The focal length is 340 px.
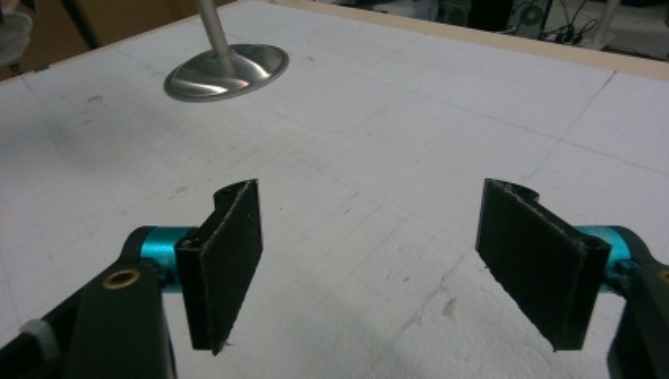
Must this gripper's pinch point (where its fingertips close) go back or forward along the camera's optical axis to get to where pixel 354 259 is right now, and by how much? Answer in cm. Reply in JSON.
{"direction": "forward", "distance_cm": 8.0}

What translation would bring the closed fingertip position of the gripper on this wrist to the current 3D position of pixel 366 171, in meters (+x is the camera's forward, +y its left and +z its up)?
(0.134, -0.015, 0.019)

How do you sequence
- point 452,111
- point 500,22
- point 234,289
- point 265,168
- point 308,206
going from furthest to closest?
point 500,22
point 452,111
point 265,168
point 308,206
point 234,289

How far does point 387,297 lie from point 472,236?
6.2 centimetres

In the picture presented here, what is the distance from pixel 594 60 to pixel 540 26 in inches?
53.03

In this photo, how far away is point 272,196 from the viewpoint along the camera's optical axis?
0.238 metres

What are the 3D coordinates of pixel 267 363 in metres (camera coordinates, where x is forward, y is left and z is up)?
(0.156, 0.030, -0.080)

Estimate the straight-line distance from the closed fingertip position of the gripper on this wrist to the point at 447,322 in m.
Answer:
0.086

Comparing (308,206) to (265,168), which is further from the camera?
(265,168)

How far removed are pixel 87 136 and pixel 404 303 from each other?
33.8 cm

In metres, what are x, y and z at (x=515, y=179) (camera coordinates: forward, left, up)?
(0.223, -0.118, 0.006)

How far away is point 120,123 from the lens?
344mm

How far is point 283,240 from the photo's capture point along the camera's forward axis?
0.683 feet

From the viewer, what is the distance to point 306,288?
18.3cm

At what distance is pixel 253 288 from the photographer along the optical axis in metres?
0.187

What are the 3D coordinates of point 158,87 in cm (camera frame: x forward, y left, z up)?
(39.8, 20.4, 11.8)

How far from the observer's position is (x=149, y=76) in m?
0.428

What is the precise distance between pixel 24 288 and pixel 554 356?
0.939ft

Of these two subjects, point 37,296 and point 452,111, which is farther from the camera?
point 452,111

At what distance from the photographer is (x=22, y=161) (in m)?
0.312

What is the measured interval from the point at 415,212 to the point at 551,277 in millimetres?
137

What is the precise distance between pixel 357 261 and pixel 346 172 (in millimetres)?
77

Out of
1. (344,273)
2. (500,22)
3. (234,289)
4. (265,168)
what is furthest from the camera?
(500,22)

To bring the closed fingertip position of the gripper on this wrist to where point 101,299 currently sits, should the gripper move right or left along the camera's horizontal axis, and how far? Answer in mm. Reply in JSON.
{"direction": "left", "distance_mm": 48}

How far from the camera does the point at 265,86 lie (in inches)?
14.45

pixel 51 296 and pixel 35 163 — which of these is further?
pixel 35 163

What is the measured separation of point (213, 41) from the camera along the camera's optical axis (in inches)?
14.98
